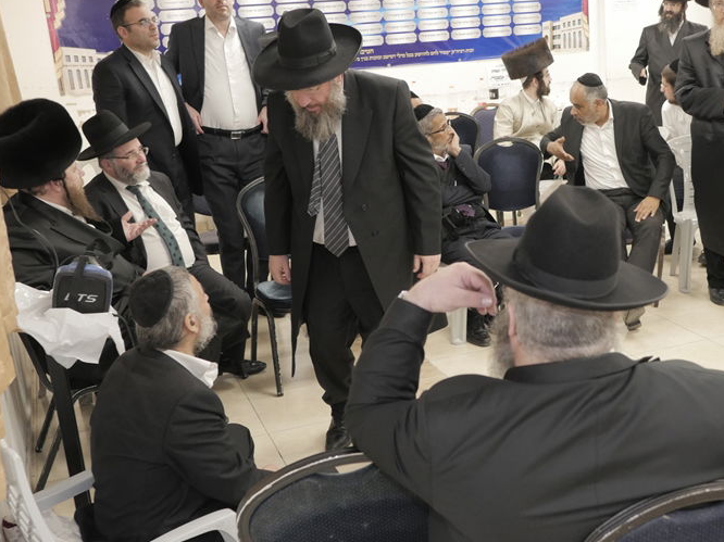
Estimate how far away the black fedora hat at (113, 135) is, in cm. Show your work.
Opposite edges: (78, 160), (149, 122)
True size ≈ 38.3 cm
Size in the image = √((149 − 78)² + (160 − 122)²) = 81 px
Focal length ≈ 930 px
Distance = focal length × true size ÷ size in the image = 930 × 38.3 ÷ 81 = 439.7 cm
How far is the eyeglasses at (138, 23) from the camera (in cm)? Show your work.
Opposite edges: (121, 25), (157, 20)
True size ≈ 17.4 cm
Size in the image = √((157 − 121)² + (25 − 20)²) = 36 px
Distance = focal length × true size ÷ size in the image = 930 × 17.4 ÷ 36 = 449.5 cm
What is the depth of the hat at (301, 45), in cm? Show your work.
Opposite edges: (260, 50), (360, 50)
True size ≈ 33.2 cm
Size in the image = 360 − 260 = 100 px
Distance = focal length × true size ÷ size in the image = 930 × 33.2 ÷ 100 = 308.8 cm
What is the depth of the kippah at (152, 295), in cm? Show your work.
Opposite edges: (151, 272), (151, 327)
True size ≈ 14.4 cm
Size in the image = 327 − 272 = 55 px
Distance = focal length × true size ÷ size in the image = 930 × 14.4 ÷ 55 = 243.5 cm
